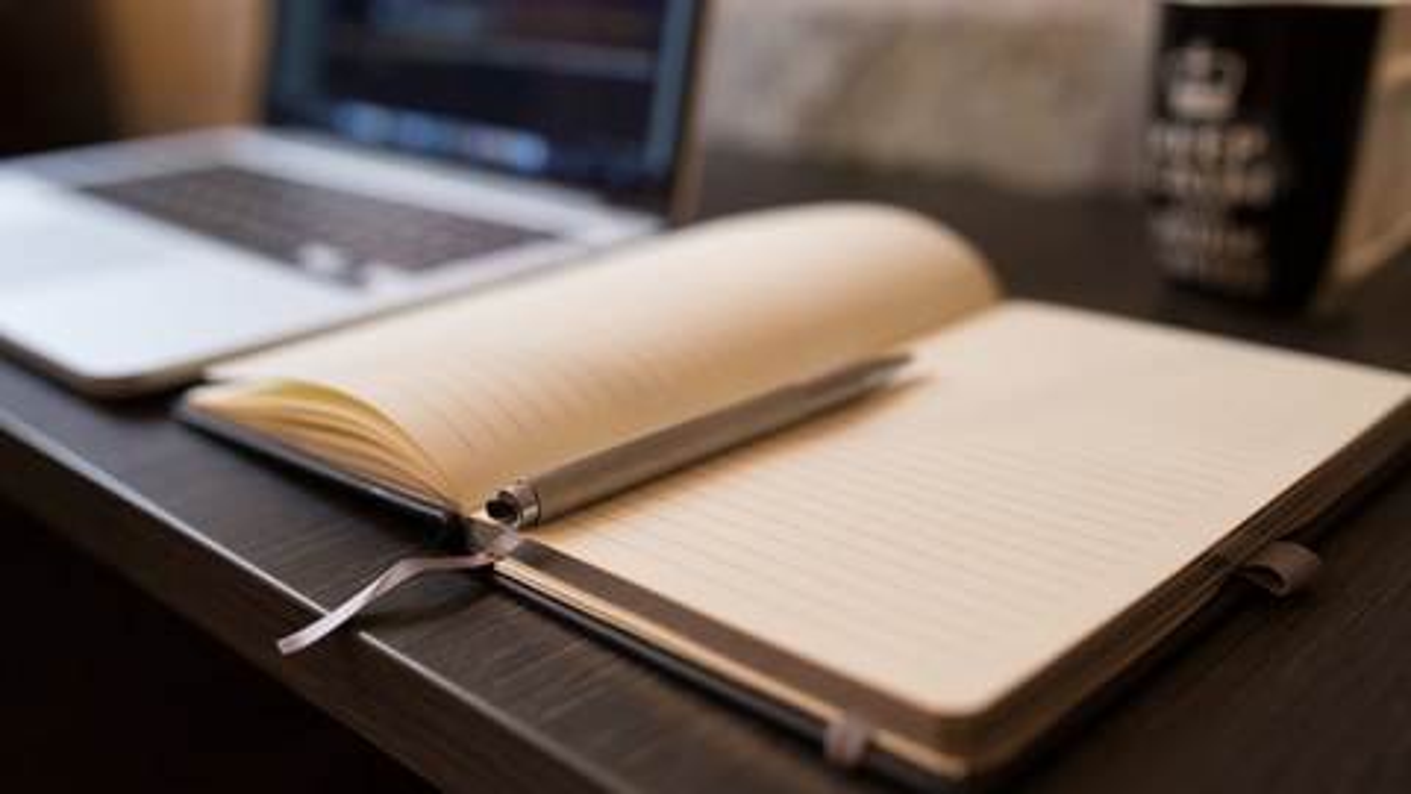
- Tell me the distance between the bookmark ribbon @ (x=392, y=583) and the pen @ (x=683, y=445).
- 8.0 centimeters
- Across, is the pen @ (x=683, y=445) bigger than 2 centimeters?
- no
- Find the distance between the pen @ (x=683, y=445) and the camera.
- 46.0 centimeters
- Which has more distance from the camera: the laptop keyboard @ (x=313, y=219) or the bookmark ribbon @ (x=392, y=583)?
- the laptop keyboard
